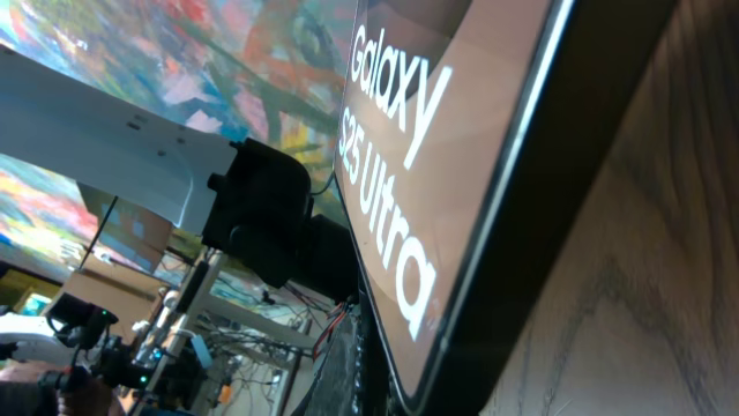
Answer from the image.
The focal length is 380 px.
**Could you estimate how far pixel (229, 313) is from the camera? Report lengths in cm.**
Approx. 148.1 centimeters.

**Estimate how far pixel (695, 395) lies from pixel (229, 313) in the physical scene. Report lengths in cm.**
Approx. 154.1 centimeters.

**Which of pixel (239, 45) and pixel (695, 395) is at the front, depth-wise?**
Pixel (695, 395).

**Quick one: pixel (693, 71) nearer the lens than pixel (109, 43)? Reply YES or NO.**
YES.

